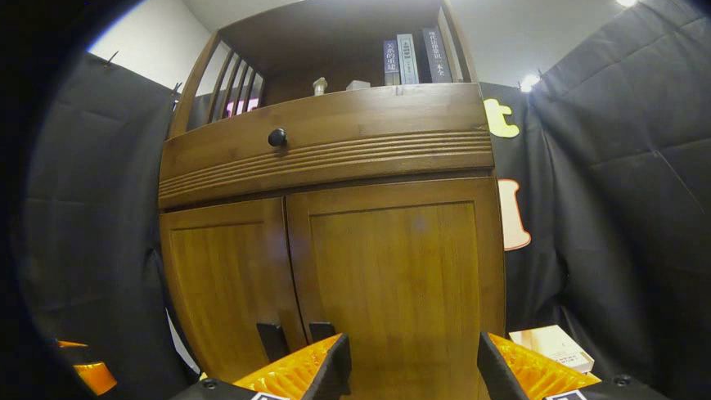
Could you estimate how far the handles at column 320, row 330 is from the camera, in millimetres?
Seen from the camera, the handles at column 320, row 330 lies at a depth of 295 mm.

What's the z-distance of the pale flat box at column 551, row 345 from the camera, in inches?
Relative to the camera, the pale flat box at column 551, row 345 sits at a depth of 15.4 in.

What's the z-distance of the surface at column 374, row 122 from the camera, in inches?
The surface at column 374, row 122 has a depth from the camera of 13.0 in.

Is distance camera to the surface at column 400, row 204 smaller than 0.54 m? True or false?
true

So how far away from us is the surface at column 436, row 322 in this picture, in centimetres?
In camera coordinates, the surface at column 436, row 322 has a depth of 29.0 cm.

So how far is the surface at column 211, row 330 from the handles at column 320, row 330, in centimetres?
The real-world distance between the surface at column 211, row 330 and the handles at column 320, row 330 is approximately 24.1 cm.

